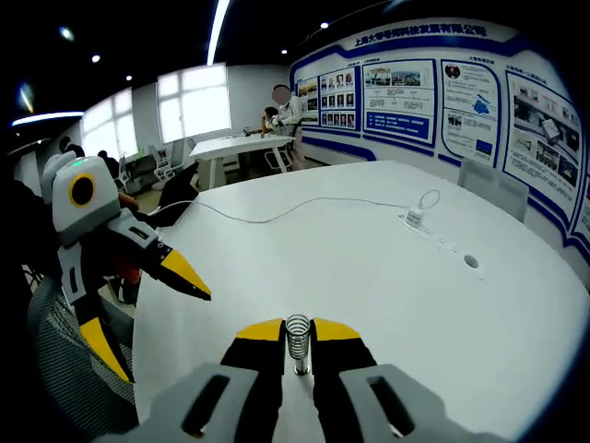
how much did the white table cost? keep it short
can't tell from the photo
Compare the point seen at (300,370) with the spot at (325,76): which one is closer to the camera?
The point seen at (300,370)
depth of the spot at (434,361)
15 cm
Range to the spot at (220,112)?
358 cm
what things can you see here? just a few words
white tables, grippers, a metal spring, power strip, cable, chairs, people, wall posters
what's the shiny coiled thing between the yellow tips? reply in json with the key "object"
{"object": "metal spring"}
